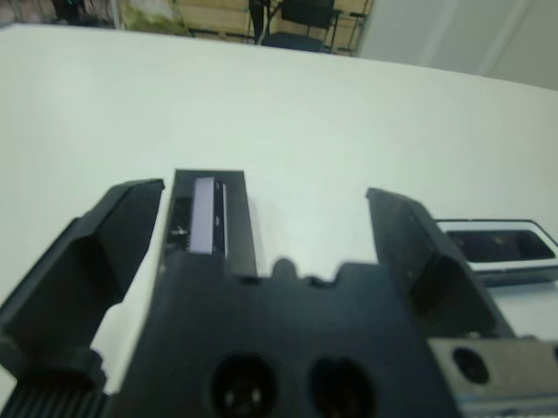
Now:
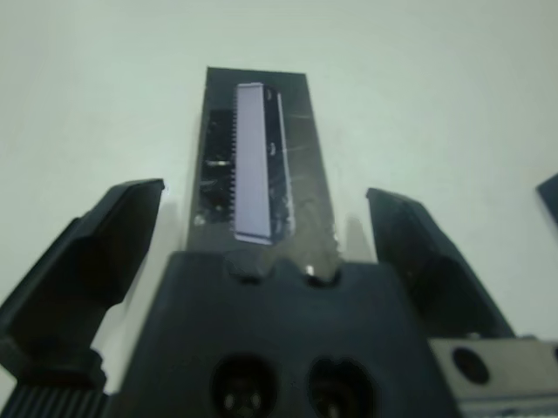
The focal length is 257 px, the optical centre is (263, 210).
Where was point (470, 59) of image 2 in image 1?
[367, 151]
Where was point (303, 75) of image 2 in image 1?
[242, 172]
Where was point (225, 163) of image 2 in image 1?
[183, 232]
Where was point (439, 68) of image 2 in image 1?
[344, 159]
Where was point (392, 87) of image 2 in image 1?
[309, 174]
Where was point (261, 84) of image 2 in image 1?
[212, 178]
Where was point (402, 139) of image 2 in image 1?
[314, 210]
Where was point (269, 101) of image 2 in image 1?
[217, 189]
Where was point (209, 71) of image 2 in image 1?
[176, 172]
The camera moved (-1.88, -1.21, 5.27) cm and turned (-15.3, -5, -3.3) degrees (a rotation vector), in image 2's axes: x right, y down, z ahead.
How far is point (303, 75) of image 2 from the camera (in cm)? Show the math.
Match in image 1: (242, 172)
Lens distortion: small
Without the rotation = (242, 172) rotated by (15.3, 5, 3.3) degrees = (268, 97)
Shift in x = 268 − 303 = -35 px
Pixels from centre = 268 − 263 = 5 px
Depth = (focal length × move right − pixels from centre × move ahead) ÷ shift = (257 × (-1.88) − 5 × 5.27) ÷ (-35) = (-483.16 − 26.35) ÷ (-35) = -509.51 ÷ (-35) = 14.6 cm
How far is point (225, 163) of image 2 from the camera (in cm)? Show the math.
Match in image 1: (183, 232)
Lens distortion: small
Without the rotation = (183, 232) rotated by (15.3, 5, 3.3) degrees = (207, 159)
Shift in x = 207 − 225 = -18 px
Pixels from centre = 207 − 263 = -56 px
Depth = (focal length × move right − pixels from centre × move ahead) ÷ shift = (257 × (-1.88) − (-56) × 5.27) ÷ (-18) = (-483.16 − (-295.12)) ÷ (-18) = -188.04 ÷ (-18) = 10.4 cm
